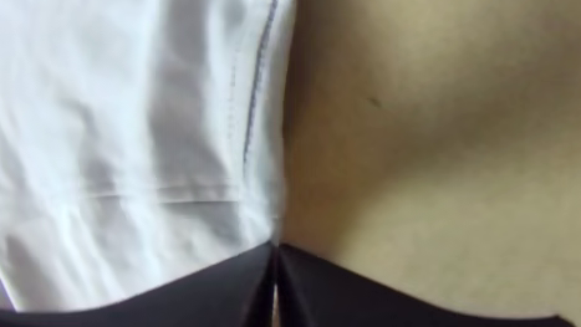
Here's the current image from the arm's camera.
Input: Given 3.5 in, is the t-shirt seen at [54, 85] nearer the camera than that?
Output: No.
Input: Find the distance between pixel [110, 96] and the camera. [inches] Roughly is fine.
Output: 6
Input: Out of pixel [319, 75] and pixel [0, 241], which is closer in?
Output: pixel [319, 75]
